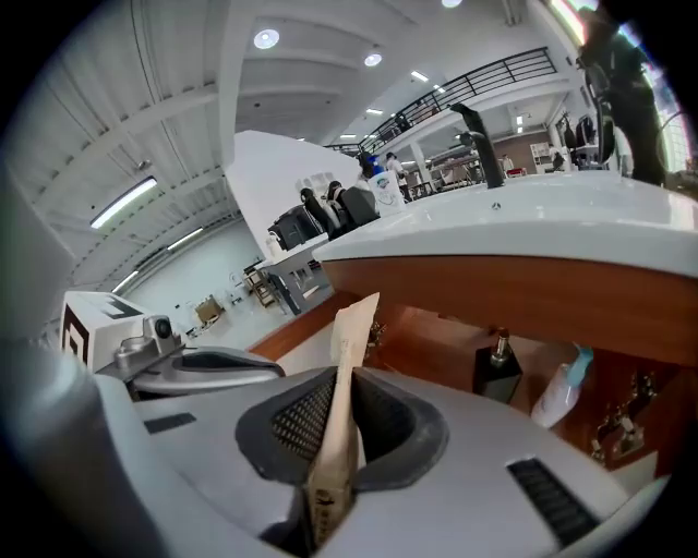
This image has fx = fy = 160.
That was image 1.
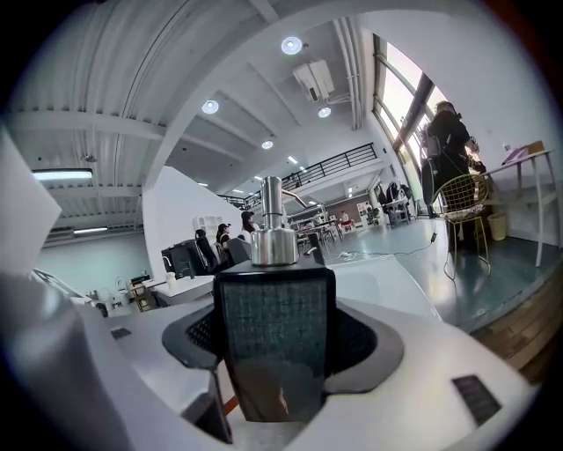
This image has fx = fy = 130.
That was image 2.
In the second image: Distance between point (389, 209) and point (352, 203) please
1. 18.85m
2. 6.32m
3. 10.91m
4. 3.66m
4
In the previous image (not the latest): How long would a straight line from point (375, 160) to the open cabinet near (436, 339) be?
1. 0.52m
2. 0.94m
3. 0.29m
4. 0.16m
1
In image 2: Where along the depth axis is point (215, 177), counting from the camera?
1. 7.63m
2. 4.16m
1
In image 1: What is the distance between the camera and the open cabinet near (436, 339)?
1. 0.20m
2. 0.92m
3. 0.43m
3
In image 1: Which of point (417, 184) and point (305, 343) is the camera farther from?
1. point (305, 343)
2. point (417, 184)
2
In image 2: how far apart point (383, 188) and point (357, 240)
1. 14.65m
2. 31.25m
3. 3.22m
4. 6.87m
3
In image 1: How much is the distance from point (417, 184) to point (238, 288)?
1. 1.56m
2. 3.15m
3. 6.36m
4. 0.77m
3
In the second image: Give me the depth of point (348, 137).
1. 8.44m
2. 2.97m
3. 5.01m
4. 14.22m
3
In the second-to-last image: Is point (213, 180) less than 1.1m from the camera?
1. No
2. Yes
1
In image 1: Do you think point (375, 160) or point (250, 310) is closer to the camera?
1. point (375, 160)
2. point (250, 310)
1
